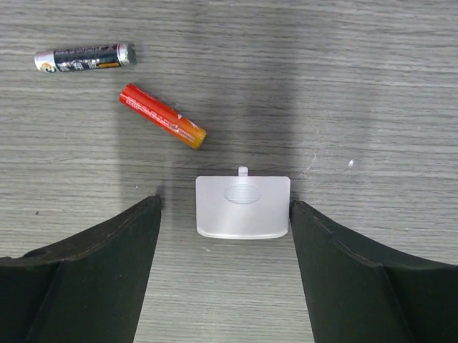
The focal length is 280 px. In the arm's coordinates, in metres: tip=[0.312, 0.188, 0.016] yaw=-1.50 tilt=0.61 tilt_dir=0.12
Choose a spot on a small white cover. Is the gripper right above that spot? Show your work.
Small white cover: at (242, 206)
Where the gripper would land: (224, 205)
Offset right in the picture: about 0.009 m
Offset up in the picture: about 0.000 m
Picture right, in the arm's axes = (cos(yaw), sin(yaw)) = (cos(-1.50), sin(-1.50)) = (0.071, -0.997)
Picture up, in the arm's axes = (-sin(yaw), cos(yaw)) = (0.997, 0.071)
Move = offset right * picture right + offset up * picture up = 0.009 * (0.071, -0.997) + 0.000 * (0.997, 0.071) = (0.001, -0.009) m
Target = tip + move = (0.312, 0.188) + (0.001, -0.009) = (0.313, 0.179) m
Distance to move = sqrt(0.001^2 + (-0.009)^2) = 0.009 m
Lined up (within 0.02 m)? 0.009 < 0.02, so yes
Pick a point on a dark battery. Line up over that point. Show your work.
Dark battery: at (117, 55)
Where the gripper would land: (224, 205)
Offset right in the picture: about -0.047 m
Offset up in the picture: about 0.073 m
Picture right, in the arm's axes = (cos(yaw), sin(yaw)) = (cos(-1.50), sin(-1.50)) = (0.071, -0.997)
Picture up, in the arm's axes = (-sin(yaw), cos(yaw)) = (0.997, 0.071)
Move = offset right * picture right + offset up * picture up = -0.047 * (0.071, -0.997) + 0.073 * (0.997, 0.071) = (0.069, 0.052) m
Target = tip + move = (0.312, 0.188) + (0.069, 0.052) = (0.381, 0.240) m
Distance to move = sqrt(0.069^2 + 0.052^2) = 0.086 m
Lined up before moving (within 0.02 m)? 0.086 >= 0.02, so no
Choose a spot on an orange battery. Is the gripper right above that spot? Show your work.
Orange battery: at (132, 96)
Where the gripper would land: (224, 205)
Offset right in the picture: about -0.041 m
Offset up in the picture: about 0.055 m
Picture right, in the arm's axes = (cos(yaw), sin(yaw)) = (cos(-1.50), sin(-1.50)) = (0.071, -0.997)
Picture up, in the arm's axes = (-sin(yaw), cos(yaw)) = (0.997, 0.071)
Move = offset right * picture right + offset up * picture up = -0.041 * (0.071, -0.997) + 0.055 * (0.997, 0.071) = (0.052, 0.045) m
Target = tip + move = (0.312, 0.188) + (0.052, 0.045) = (0.364, 0.233) m
Distance to move = sqrt(0.052^2 + 0.045^2) = 0.069 m
Lined up (within 0.02 m)? 0.069 >= 0.02, so no
